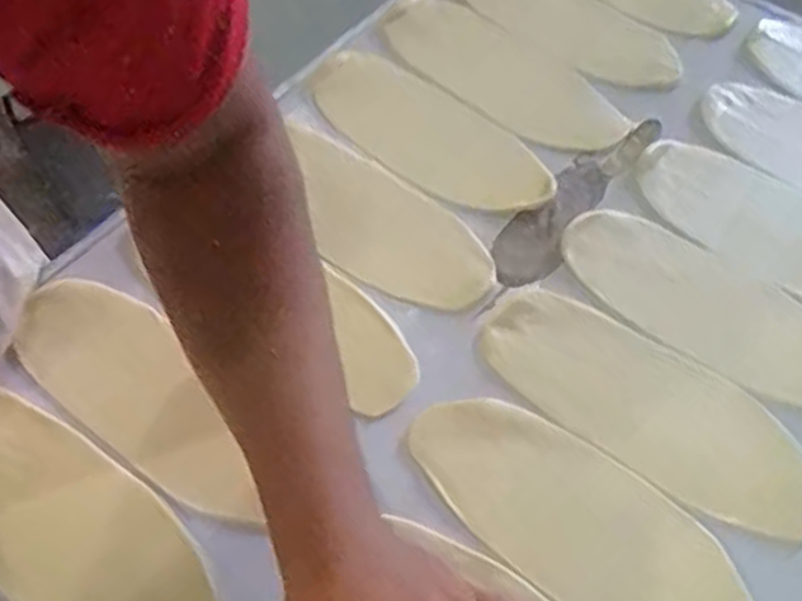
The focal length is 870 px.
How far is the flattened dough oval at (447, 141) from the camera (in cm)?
65.8
